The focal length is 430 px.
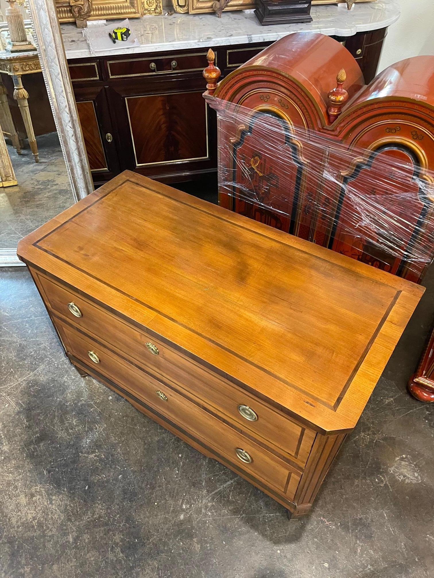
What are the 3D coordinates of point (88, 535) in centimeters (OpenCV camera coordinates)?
(-43, 83, 144)

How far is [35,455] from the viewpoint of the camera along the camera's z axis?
1.64 metres

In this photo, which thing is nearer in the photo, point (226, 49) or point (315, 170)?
point (315, 170)

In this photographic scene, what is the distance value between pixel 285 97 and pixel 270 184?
1.05ft

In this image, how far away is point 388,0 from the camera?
248cm

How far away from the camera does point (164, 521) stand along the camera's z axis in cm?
147

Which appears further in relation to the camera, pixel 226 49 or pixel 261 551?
pixel 226 49

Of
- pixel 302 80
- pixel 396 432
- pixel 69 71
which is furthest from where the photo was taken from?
pixel 69 71

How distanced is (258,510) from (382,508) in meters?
0.43

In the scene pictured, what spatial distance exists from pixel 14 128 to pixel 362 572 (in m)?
2.28

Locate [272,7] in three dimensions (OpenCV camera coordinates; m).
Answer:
(0.28, -1.42, 2.16)

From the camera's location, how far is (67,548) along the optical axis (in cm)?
142

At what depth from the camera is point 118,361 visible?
154 cm

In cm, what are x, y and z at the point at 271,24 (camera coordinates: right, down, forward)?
(28, -135, 220)

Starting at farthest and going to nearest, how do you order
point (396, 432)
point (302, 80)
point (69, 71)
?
point (69, 71) → point (396, 432) → point (302, 80)

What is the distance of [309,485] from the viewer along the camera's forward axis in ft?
4.16

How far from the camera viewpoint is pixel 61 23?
7.38 feet

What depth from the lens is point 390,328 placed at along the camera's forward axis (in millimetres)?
1175

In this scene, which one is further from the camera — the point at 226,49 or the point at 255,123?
the point at 226,49

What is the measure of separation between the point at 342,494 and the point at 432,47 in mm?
2742

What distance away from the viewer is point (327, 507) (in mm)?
1494

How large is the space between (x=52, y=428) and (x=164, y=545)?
64cm

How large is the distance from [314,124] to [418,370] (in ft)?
3.57
